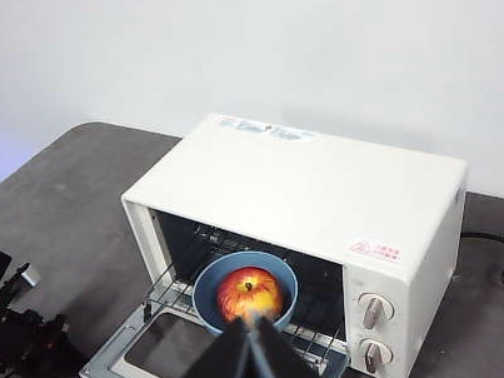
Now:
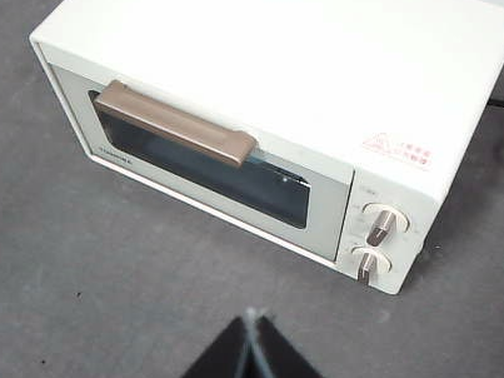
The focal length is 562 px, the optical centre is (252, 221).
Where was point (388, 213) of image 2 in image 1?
[375, 300]
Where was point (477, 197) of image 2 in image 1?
[473, 311]
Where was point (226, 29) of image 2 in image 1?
[255, 184]
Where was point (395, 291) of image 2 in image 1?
out of view
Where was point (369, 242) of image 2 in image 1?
[366, 326]
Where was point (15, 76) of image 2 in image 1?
[104, 240]
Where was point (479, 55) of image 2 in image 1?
[435, 189]
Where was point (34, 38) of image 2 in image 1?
[124, 197]
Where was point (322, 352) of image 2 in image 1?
out of view
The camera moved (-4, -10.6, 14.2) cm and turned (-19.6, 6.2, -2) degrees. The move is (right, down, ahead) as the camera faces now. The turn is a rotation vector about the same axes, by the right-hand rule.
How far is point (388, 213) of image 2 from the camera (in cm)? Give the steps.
Same point in image 1: (375, 300)
Lens distortion: small
With the camera's turn undone = (375, 300) rotated by (19.6, -6.2, 2) degrees = (313, 109)
Shift in y = 109 - 213 = -104 px
Pixels from centre = 109 - 221 = -112 px
Depth = (focal length · move down - pixels from centre · move ahead) / shift = (562 · (-10.6) - (-112) · 14.2) / (-104) = (-5957.2 - (-1590.4)) / (-104) = -4366.8 / (-104) = 42.0 cm
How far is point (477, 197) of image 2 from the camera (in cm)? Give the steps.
Same point in image 1: (473, 311)
Lens distortion: small
With the camera's turn undone = (473, 311) rotated by (19.6, -6.2, 2) degrees = (406, 123)
Shift in y = 123 - 197 = -74 px
Pixels from centre = 123 - 221 = -98 px
Depth = (focal length · move down - pixels from centre · move ahead) / shift = (562 · (-10.6) - (-98) · 14.2) / (-74) = (-5957.2 - (-1391.6)) / (-74) = -4565.6 / (-74) = 61.7 cm
